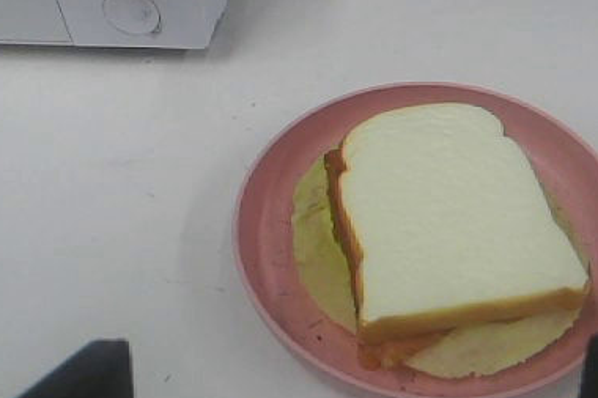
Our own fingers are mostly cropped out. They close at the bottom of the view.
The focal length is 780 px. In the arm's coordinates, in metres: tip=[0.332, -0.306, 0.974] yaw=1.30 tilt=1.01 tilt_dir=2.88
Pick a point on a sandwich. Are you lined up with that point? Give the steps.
Sandwich: at (452, 227)
Going straight down, the gripper lands: below the picture
Error right in the picture: about 0.049 m
Error up in the picture: about 0.167 m
Picture right, in the arm's axes = (cos(yaw), sin(yaw)) = (cos(1.30), sin(1.30)) = (0.267, 0.964)
Picture up, in the arm's axes = (-sin(yaw), cos(yaw)) = (-0.964, 0.267)
Move = error right * picture right + error up * picture up = 0.049 * (0.267, 0.964) + 0.167 * (-0.964, 0.267) = (-0.148, 0.092) m
Target = tip + move = (0.332, -0.306) + (-0.148, 0.092) = (0.184, -0.214) m
Distance to move = sqrt((-0.148)^2 + 0.092^2) = 0.174 m
Lined up (within 0.02 m)? 0.174 >= 0.02, so no
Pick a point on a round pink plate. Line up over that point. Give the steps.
Round pink plate: at (265, 243)
Going straight down, the gripper lands: below the picture
Error right in the picture: about -0.047 m
Error up in the picture: about 0.187 m
Picture right, in the arm's axes = (cos(yaw), sin(yaw)) = (cos(1.30), sin(1.30)) = (0.267, 0.964)
Picture up, in the arm's axes = (-sin(yaw), cos(yaw)) = (-0.964, 0.267)
Move = error right * picture right + error up * picture up = -0.047 * (0.267, 0.964) + 0.187 * (-0.964, 0.267) = (-0.193, 0.005) m
Target = tip + move = (0.332, -0.306) + (-0.193, 0.005) = (0.139, -0.301) m
Distance to move = sqrt((-0.193)^2 + 0.005^2) = 0.193 m
Lined up to begin with (within 0.02 m)? 0.193 >= 0.02, so no
